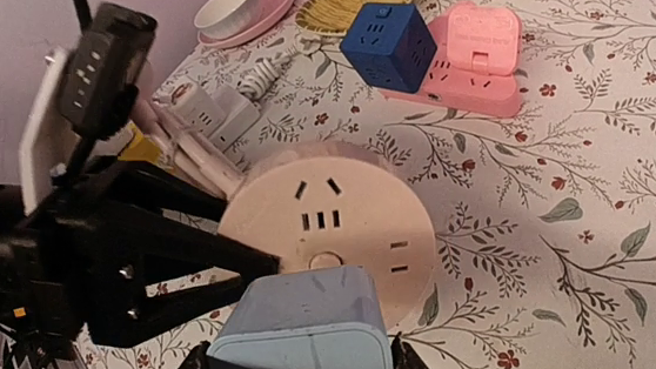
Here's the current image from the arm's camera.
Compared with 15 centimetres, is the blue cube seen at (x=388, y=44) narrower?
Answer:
Yes
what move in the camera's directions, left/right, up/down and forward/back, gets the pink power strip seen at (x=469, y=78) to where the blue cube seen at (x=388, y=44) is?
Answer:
7.5 centimetres to the left; 2.4 centimetres up; 0.8 centimetres back
